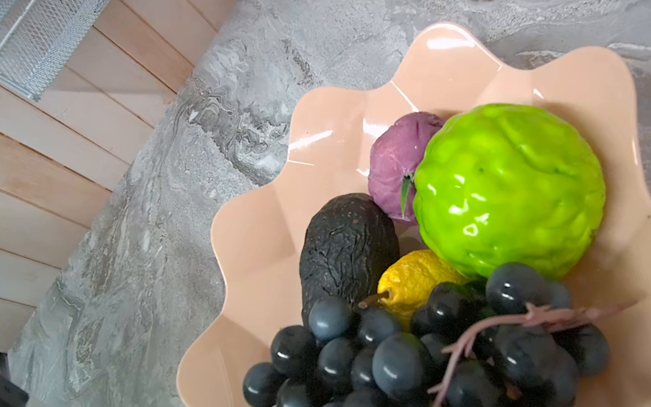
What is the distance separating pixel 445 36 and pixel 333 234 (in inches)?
4.73

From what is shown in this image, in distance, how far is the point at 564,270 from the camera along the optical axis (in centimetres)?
13.2

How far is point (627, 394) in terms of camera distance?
0.10 m

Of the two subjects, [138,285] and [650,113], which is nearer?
[650,113]

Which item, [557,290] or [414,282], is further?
[414,282]

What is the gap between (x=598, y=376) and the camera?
0.369 ft

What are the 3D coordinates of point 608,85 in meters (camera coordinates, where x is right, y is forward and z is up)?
(0.111, 0.137, 0.044)

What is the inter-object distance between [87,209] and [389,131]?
0.62m

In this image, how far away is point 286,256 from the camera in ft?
0.87

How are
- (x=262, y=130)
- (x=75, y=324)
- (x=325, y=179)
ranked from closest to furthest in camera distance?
(x=325, y=179) → (x=262, y=130) → (x=75, y=324)

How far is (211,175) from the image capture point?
45.4 centimetres

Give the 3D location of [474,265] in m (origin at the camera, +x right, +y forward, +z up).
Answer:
(0.057, 0.136, -0.022)

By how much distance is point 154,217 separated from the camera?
0.49 meters

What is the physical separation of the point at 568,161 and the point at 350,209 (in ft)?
0.36

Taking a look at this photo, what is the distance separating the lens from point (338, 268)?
0.646 ft

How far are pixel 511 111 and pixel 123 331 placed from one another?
1.394 ft

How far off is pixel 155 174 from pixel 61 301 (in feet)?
0.66

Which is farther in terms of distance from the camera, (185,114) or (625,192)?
(185,114)

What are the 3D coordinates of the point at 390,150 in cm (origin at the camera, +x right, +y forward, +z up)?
(3.4, 19.7, 2.5)

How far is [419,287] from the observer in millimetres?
158

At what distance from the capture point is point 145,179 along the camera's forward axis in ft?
1.86

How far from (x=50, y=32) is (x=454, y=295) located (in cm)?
54.9

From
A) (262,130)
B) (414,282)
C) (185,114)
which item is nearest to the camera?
(414,282)
